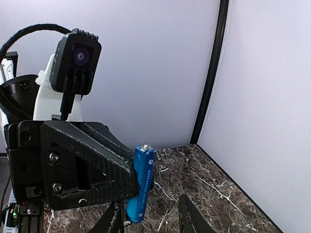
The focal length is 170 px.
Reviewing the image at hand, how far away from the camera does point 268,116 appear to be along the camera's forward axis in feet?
1.62

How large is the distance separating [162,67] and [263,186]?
61.8cm

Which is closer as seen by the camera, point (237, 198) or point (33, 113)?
point (33, 113)

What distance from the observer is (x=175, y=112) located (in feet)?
2.55

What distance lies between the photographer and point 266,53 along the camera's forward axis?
1.558ft

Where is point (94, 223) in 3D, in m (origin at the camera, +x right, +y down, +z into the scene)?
(-0.160, 0.301, 0.382)

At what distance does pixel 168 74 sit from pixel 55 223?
0.67m

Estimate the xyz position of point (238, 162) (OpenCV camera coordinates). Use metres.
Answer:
(0.371, 0.192, 0.620)

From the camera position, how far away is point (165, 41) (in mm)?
606

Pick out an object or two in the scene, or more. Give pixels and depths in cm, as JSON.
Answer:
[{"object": "blue battery", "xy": [141, 182], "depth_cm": 7.6}]

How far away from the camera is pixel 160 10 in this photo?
53.7 cm

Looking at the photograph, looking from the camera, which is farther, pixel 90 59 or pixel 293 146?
pixel 293 146

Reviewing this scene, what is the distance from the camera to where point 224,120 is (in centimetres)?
70.5

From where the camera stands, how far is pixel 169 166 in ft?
2.18

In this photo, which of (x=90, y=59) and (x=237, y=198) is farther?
(x=237, y=198)

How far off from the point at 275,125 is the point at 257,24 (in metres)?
0.39

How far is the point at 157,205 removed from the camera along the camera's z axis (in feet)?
1.58

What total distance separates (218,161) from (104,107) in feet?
1.88
